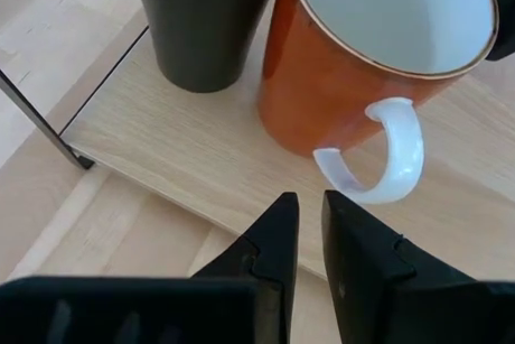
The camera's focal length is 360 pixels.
| fingertip-to-black tumbler seen at <202, 8> distance | 4 inches |
